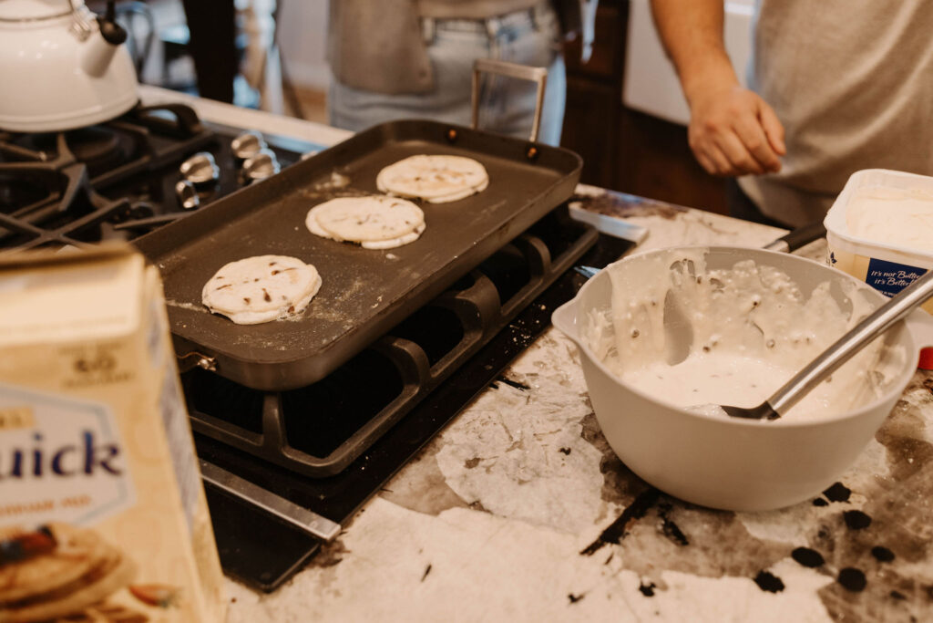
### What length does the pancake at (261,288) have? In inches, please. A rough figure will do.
It's 4 inches long.

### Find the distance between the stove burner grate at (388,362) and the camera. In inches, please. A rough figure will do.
The camera is 37 inches from the stove burner grate at (388,362).

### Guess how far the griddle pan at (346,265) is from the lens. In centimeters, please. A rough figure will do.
Roughly 99 centimeters.

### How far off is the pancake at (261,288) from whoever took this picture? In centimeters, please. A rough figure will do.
I'd say 92 centimeters.

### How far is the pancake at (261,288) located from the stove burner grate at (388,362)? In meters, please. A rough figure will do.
Around 0.12 meters.

